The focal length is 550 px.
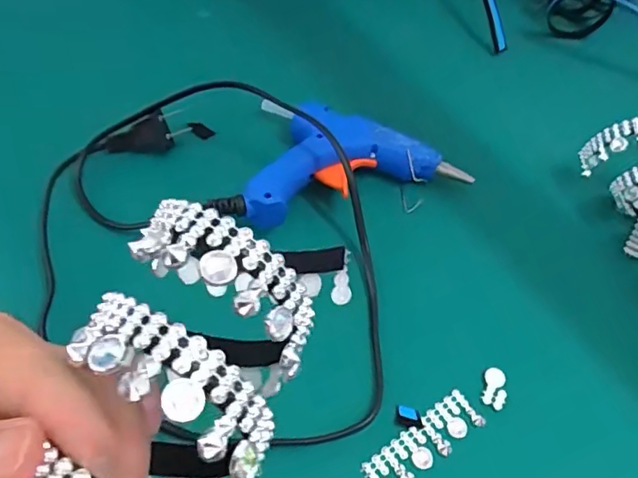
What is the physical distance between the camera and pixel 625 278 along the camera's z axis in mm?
339

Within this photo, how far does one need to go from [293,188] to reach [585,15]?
0.34 m

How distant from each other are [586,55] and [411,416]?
0.36m

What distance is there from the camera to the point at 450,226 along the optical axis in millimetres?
356

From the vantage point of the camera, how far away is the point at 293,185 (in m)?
0.34

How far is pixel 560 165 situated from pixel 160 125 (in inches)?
11.03

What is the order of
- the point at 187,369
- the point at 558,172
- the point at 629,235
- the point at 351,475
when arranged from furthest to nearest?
the point at 558,172 → the point at 629,235 → the point at 351,475 → the point at 187,369

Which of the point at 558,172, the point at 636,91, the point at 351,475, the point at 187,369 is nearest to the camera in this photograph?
the point at 187,369

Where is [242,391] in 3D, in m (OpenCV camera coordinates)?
(-0.019, 0.039, 0.143)

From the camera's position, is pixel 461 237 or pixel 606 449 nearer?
pixel 606 449

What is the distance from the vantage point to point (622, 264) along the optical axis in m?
0.34

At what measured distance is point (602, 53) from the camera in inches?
18.21

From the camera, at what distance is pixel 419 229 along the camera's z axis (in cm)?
35.2

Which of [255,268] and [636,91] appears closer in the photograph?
[255,268]

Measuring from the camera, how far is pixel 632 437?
27.7cm

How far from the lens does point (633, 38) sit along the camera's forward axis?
47.1 centimetres

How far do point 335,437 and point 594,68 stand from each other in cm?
37.9

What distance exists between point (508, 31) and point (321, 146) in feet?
0.74

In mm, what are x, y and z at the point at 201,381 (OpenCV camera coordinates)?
(-29, 34, 136)

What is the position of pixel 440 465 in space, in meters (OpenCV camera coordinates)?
(0.058, 0.107, 0.262)

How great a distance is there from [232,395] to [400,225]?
22.7 centimetres

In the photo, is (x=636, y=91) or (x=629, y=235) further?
(x=636, y=91)

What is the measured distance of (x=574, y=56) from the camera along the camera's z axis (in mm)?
459
